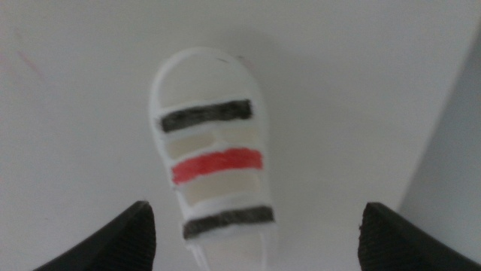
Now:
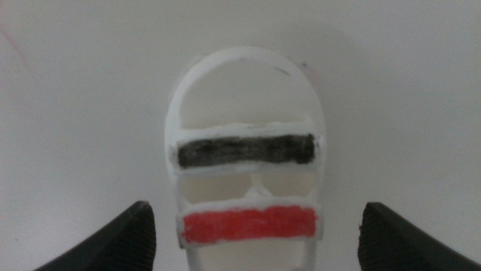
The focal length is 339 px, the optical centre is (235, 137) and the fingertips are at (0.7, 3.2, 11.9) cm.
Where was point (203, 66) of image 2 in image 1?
[168, 64]
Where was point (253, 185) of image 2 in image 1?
[215, 139]
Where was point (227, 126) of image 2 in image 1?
[191, 101]
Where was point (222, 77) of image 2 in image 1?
[181, 72]
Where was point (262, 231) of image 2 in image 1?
[224, 165]
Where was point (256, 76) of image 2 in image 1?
[204, 68]
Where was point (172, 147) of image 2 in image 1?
[156, 118]
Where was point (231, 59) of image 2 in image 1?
[186, 56]
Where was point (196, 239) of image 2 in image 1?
[182, 180]
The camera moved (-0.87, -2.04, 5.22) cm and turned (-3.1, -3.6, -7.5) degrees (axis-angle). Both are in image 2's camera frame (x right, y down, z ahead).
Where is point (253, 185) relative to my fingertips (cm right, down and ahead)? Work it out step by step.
Match in image 1: (215, 139)
Lens distortion: small
Without the rotation = (215, 139) rotated by (3.1, 3.6, 7.5) degrees = (237, 119)
Shift in y = 119 - 185 = -66 px
Pixels from centre = 119 - 137 = -18 px
Depth = (focal length * move down - pixels from centre * move ahead) / shift = (339 * (-2.04) - (-18) * 5.22) / (-66) = (-691.56 - (-93.96)) / (-66) = -597.6 / (-66) = 9.1 cm
Right of the camera = (x - centre x) * depth / focal length = (253 - 235) * 9.1 / 339 = 0.5 cm
Down from the camera = (y - centre y) * depth / focal length = (185 - 137) * 9.1 / 339 = 1.3 cm
Offset = (right, down, depth) - fingertips = (0.5, 1.3, 9.1) - (0.7, 3.2, 11.9) = (-0.2, -1.9, -2.8) cm
If I closed now, would that point be between the fingertips? no
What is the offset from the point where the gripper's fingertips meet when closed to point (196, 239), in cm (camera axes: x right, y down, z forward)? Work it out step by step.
Match in image 1: (182, 180)
Lens distortion: small
Without the rotation = (182, 180) rotated by (3.1, 3.6, 7.5) degrees = (200, 155)
Shift in y = 155 - 239 = -84 px
Pixels from centre = 155 - 137 = 18 px
Depth = (focal length * move down - pixels from centre * move ahead) / shift = (339 * (-2.04) - 18 * 5.22) / (-84) = (-691.56 - 93.96) / (-84) = -785.52 / (-84) = 9.4 cm
Right of the camera = (x - centre x) * depth / focal length = (196 - 235) * 9.4 / 339 = -1.1 cm
Down from the camera = (y - centre y) * depth / focal length = (239 - 137) * 9.4 / 339 = 2.8 cm
Offset = (right, down, depth) - fingertips = (-1.1, 2.8, 9.4) - (0.7, 3.2, 11.9) = (-1.8, -0.4, -2.5) cm
If I closed now, would that point be between the fingertips? maybe
